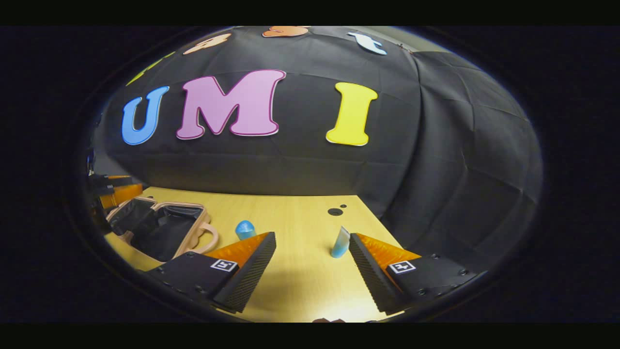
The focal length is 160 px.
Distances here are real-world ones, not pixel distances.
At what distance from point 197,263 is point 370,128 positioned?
646 mm

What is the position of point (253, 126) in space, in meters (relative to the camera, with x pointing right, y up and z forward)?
(-0.192, 0.196, 0.462)

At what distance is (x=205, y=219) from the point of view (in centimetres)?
38.0

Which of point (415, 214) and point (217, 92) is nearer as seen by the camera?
point (217, 92)

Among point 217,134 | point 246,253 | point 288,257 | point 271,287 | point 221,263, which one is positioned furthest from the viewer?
point 217,134

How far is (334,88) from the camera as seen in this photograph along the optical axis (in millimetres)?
455

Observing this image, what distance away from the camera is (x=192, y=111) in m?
0.376

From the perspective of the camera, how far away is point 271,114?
0.457 metres

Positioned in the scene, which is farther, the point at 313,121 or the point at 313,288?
the point at 313,121

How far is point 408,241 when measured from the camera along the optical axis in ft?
2.247

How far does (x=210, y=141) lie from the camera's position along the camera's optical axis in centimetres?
45.0

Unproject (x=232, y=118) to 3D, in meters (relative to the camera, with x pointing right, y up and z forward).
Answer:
(-0.261, 0.224, 0.432)

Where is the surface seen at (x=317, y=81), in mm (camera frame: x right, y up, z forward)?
(24, 376, 434)

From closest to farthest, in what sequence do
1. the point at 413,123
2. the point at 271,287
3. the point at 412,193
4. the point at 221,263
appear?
the point at 221,263
the point at 271,287
the point at 413,123
the point at 412,193

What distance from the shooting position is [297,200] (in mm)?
638

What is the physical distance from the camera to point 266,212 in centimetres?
53.7

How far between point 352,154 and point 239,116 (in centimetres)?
44.8

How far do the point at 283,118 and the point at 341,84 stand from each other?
0.827 ft

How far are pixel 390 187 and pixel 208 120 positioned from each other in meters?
0.879

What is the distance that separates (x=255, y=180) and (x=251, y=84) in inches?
16.04

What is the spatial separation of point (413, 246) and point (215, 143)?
1.096m

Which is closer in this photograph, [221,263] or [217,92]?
[221,263]

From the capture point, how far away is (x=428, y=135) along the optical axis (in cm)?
56.3
